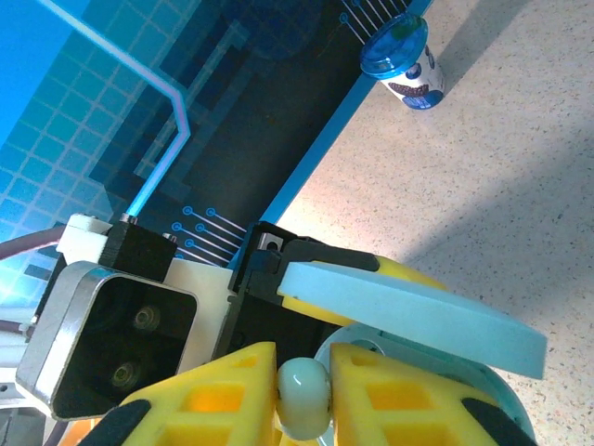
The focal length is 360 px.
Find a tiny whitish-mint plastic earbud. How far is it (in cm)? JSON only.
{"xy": [303, 404], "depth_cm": 7.9}
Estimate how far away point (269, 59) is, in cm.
62.4
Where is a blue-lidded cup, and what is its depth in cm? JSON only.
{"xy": [396, 58], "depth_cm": 46.3}
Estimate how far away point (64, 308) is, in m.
0.105
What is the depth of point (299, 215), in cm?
63.5
